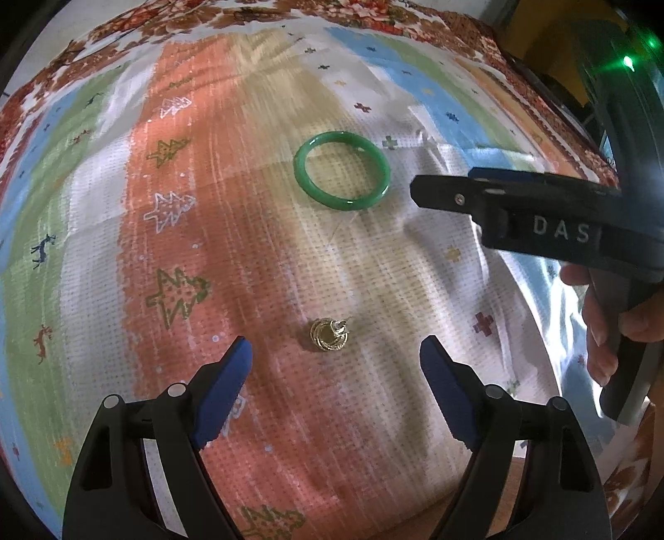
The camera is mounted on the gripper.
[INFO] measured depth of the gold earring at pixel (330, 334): 14.2 cm.
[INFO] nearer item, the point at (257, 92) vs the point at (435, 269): The point at (435, 269).
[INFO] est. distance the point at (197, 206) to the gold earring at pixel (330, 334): 12.4 cm.
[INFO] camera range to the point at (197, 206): 15.3 cm.
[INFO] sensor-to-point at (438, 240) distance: 18.4 cm.
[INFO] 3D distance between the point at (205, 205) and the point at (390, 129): 18.2 cm.
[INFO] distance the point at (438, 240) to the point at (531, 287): 11.7 cm.
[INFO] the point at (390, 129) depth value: 21.6 cm.
